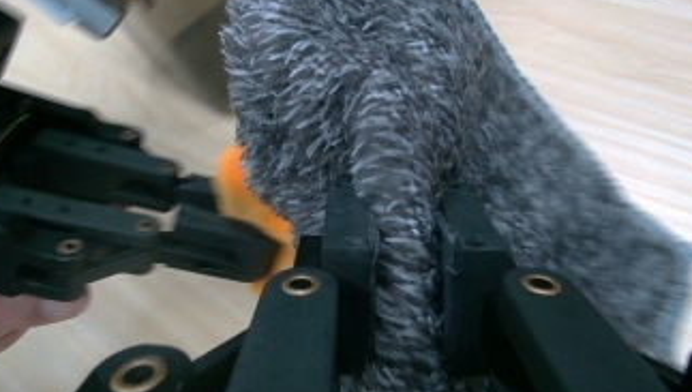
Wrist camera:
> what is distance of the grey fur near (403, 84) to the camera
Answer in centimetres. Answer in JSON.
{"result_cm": 10.0}
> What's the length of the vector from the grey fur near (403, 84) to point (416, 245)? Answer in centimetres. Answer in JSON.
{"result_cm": 3.6}
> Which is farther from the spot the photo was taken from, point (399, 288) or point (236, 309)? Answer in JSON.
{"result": "point (236, 309)"}
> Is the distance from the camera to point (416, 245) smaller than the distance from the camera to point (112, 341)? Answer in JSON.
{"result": true}
